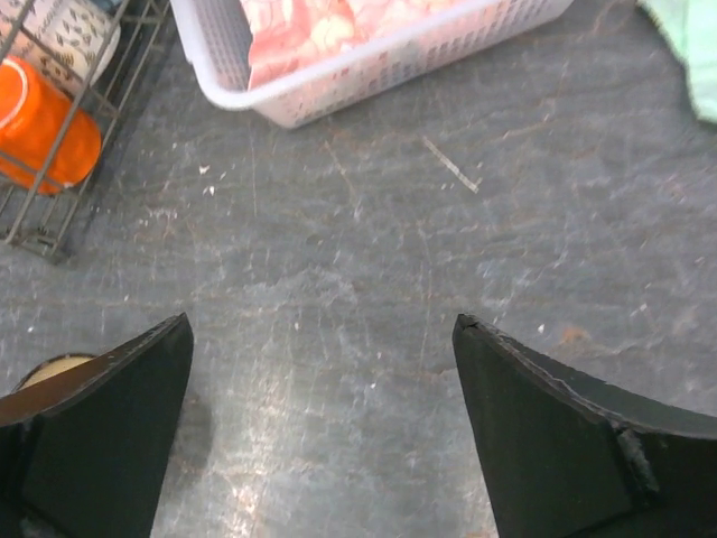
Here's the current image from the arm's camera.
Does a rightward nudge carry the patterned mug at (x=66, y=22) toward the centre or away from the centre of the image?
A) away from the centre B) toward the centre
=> B)
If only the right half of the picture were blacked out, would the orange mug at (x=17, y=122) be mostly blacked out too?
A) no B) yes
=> A)
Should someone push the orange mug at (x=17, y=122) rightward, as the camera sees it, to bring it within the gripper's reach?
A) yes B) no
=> A)
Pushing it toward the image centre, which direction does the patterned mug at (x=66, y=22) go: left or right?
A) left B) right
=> B)
